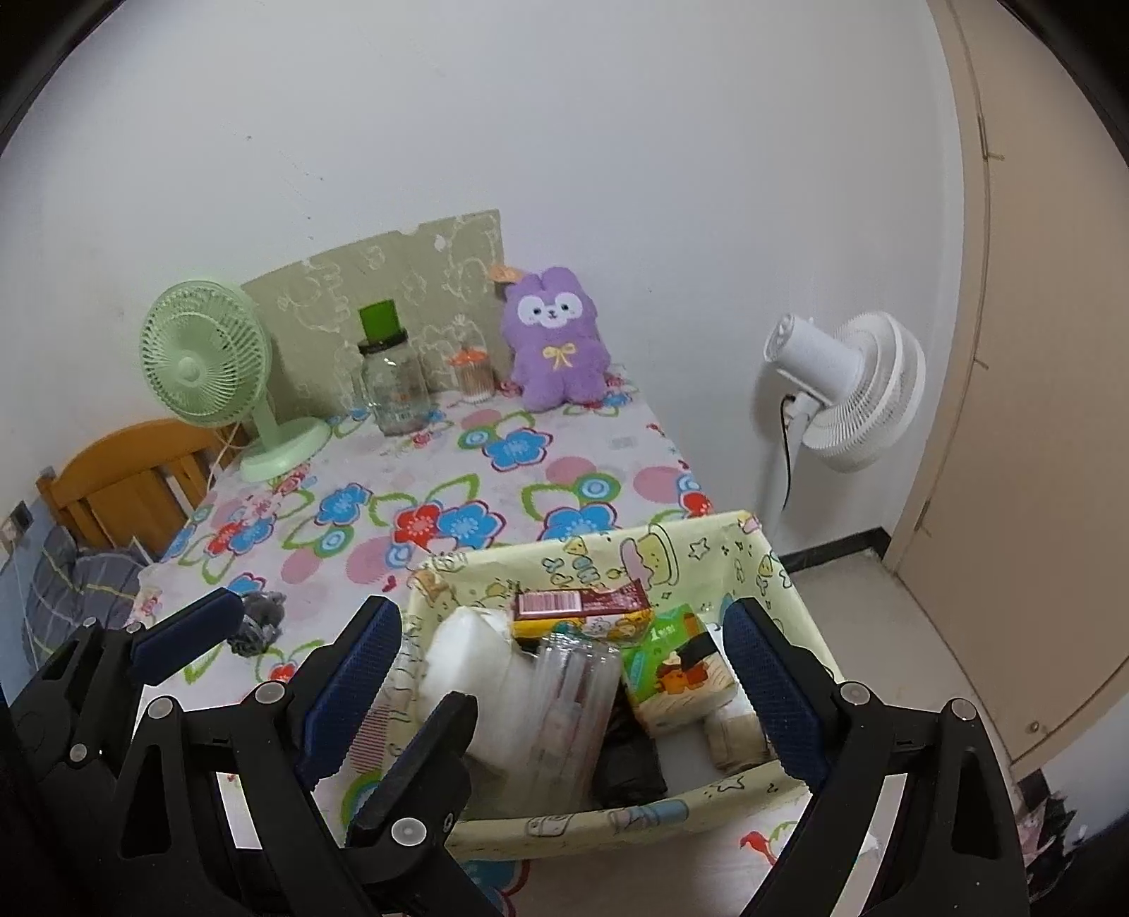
- So how far is the purple plush bunny near (558, 339) from the green tissue pack near (671, 671)? Roughly is fine. Write numbers in words.
- eighteen inches
- When you look at this picture and think about how far things are from the camera, which would you say is nearer, the purple plush bunny near (558, 339) or the yellow cartoon-print fabric basket near (636, 558)?
- the yellow cartoon-print fabric basket
- Give me the depth of the red-brown snack packet near (579, 604). Roughly is fine. Write numbers in words.
- eight inches
- how wide would u say the purple plush bunny near (558, 339) is
Roughly is fine. Write numbers in words.
- five inches
- Find the distance between the green tissue pack near (671, 671) and the camera. Roughly is fine. Write numbers in words.
- nine inches
